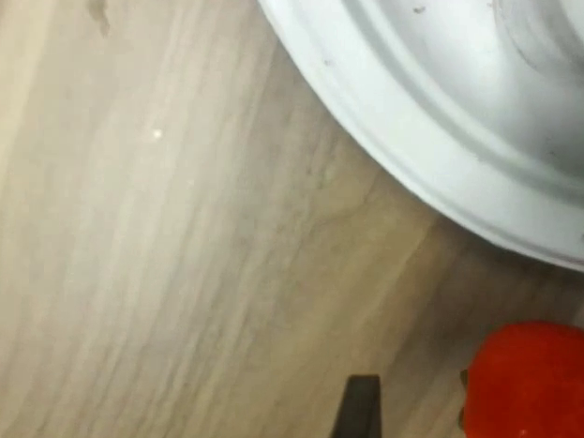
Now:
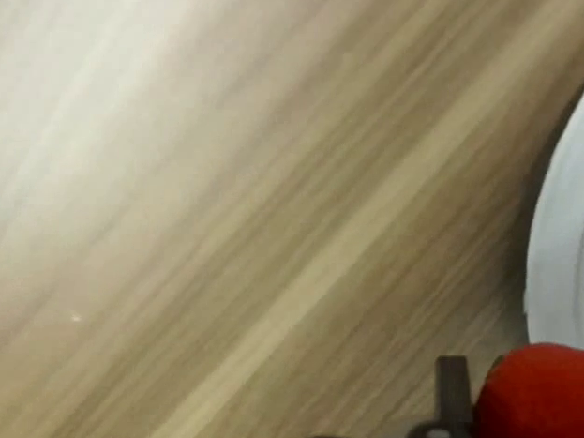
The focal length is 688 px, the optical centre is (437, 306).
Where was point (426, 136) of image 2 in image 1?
out of view
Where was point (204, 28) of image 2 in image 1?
out of view
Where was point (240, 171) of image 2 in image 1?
out of view
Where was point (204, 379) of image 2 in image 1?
out of view
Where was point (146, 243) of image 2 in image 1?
out of view
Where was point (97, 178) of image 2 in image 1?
out of view
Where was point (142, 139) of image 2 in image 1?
out of view
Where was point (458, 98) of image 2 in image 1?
out of view
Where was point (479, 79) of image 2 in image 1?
out of view
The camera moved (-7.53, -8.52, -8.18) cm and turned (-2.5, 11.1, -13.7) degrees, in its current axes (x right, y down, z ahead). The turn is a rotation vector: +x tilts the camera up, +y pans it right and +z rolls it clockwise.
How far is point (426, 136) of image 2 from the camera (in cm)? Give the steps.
Match in image 1: out of view, so can't triangulate
Estimated depth ≈ 21.1 cm
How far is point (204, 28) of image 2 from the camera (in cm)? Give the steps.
Match in image 1: out of view, so can't triangulate
Estimated depth ≈ 19.3 cm
